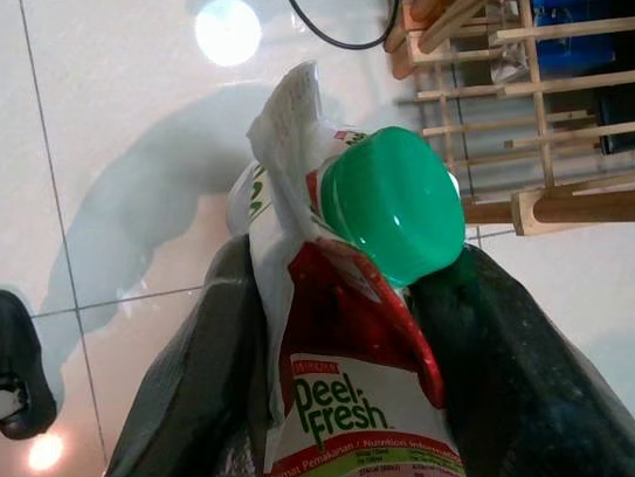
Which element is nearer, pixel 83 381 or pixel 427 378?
pixel 427 378

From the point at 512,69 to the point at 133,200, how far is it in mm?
500

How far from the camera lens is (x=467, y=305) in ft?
0.23

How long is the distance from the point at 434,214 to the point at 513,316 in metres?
0.02

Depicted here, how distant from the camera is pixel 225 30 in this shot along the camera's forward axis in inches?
24.51

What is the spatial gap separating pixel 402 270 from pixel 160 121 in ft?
2.01

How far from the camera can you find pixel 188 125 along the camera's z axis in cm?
62.7

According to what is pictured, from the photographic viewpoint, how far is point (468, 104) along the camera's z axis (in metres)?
0.68

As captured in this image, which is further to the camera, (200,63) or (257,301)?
(200,63)

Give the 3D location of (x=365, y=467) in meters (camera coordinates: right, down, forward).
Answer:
(0.009, 0.043, 0.090)

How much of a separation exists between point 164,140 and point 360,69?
0.29 m

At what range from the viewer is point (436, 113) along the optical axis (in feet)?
2.21

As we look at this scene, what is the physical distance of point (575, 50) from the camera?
0.51 m

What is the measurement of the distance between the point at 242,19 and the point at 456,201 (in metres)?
0.63

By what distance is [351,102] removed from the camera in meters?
0.65

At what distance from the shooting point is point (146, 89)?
0.62m

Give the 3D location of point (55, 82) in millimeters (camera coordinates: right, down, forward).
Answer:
(-342, -204, 600)

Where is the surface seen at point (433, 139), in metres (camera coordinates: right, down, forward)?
(0.165, -0.142, 0.674)

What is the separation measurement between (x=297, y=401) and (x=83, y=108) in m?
0.63

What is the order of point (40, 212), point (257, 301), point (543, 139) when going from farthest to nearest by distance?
point (40, 212) > point (543, 139) > point (257, 301)

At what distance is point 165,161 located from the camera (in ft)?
2.06

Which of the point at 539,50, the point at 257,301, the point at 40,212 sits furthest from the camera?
the point at 40,212
